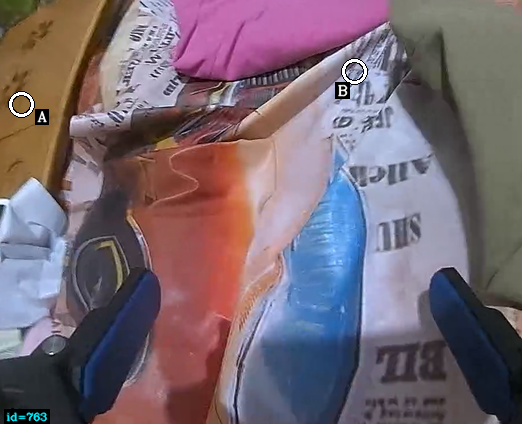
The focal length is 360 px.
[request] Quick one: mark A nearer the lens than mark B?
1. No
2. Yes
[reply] 1.
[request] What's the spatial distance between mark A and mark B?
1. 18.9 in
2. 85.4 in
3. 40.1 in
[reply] 1.
